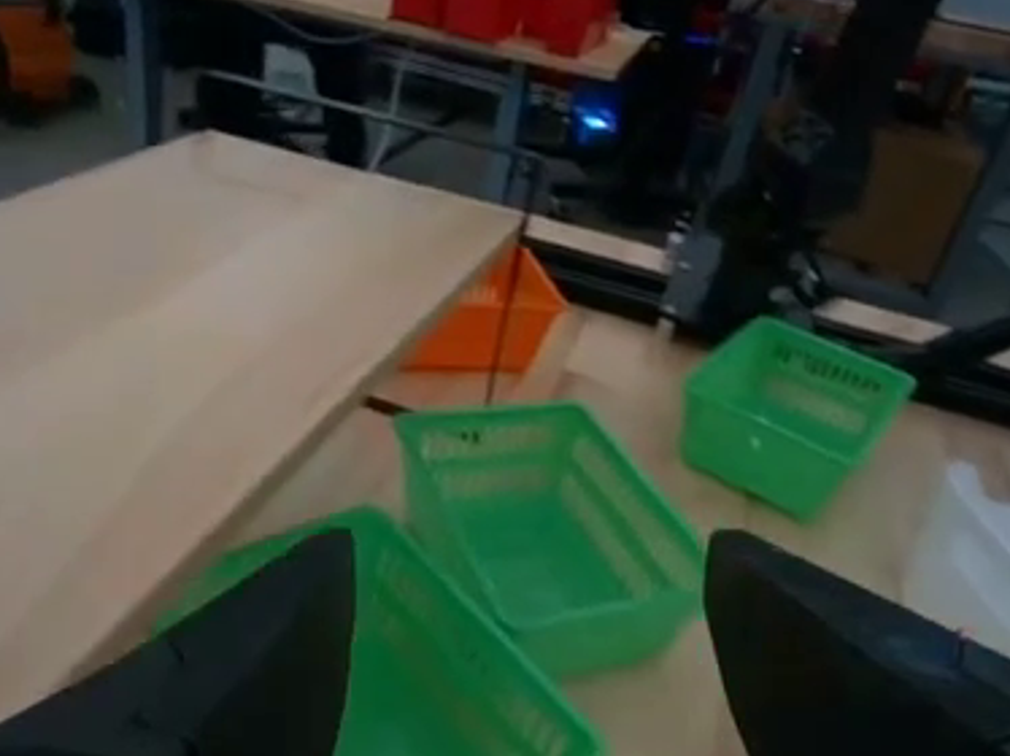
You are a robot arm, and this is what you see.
[request] To drag the green basket at column 541, row 514 across to the orange basket at column 449, row 357, does it go up or down in the image?
A) up
B) down
[reply] A
[request] Is the green basket at column 541, row 514 too wide for the fingers, given they open to 10 cm?
A) Yes
B) No
[reply] A
